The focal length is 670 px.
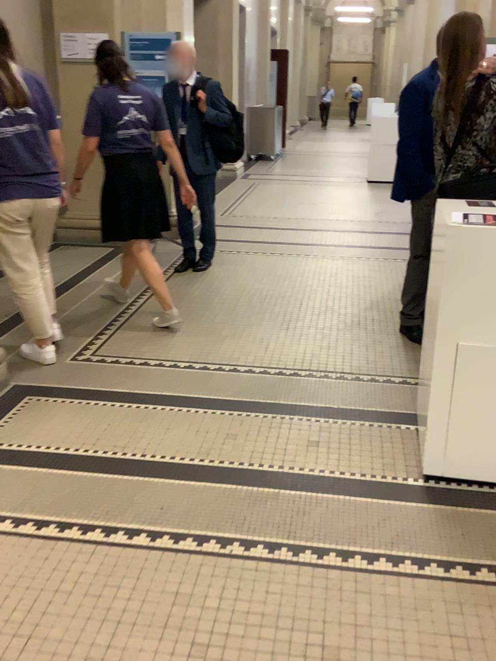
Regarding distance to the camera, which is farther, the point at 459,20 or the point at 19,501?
the point at 459,20

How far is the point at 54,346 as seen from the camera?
3.70 m

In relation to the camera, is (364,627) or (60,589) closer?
(364,627)

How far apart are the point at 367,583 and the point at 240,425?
108 centimetres

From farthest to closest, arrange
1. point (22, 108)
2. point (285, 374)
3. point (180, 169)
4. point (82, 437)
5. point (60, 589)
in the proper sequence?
1. point (180, 169)
2. point (285, 374)
3. point (22, 108)
4. point (82, 437)
5. point (60, 589)

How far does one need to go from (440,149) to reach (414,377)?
1.16 m

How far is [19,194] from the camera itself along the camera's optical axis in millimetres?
3222

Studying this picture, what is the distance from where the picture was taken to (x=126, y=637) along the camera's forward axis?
1867 millimetres

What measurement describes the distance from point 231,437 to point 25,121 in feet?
5.81

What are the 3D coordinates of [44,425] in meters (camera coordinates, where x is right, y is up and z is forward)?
(-0.88, -0.41, 2.96)

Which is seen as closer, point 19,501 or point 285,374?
point 19,501

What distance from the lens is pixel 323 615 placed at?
1939mm

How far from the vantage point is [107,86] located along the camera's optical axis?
12.3 feet

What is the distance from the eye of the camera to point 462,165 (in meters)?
3.08

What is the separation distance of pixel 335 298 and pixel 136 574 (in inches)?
114

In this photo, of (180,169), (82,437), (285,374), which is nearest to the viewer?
(82,437)

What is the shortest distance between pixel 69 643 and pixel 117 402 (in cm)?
146

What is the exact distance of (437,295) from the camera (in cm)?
236

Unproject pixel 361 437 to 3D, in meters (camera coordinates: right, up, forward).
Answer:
(0.49, -0.46, 2.90)

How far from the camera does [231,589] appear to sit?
203 cm

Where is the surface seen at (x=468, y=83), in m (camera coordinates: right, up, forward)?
(1.00, 1.12, 2.98)

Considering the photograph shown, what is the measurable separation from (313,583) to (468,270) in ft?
3.78

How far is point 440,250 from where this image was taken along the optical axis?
7.57 ft
